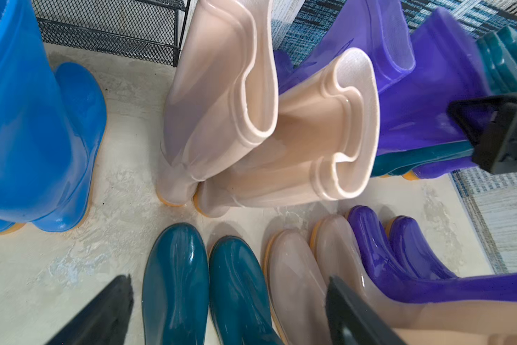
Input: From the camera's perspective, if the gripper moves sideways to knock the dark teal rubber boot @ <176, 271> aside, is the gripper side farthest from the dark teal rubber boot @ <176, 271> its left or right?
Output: right
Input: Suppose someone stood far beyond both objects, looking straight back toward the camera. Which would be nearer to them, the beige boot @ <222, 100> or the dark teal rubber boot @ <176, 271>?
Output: the dark teal rubber boot
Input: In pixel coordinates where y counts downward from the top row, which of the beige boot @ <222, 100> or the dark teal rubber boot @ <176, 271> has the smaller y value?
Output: the beige boot
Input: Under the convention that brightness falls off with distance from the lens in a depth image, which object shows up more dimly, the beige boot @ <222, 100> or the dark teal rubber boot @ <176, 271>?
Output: the dark teal rubber boot
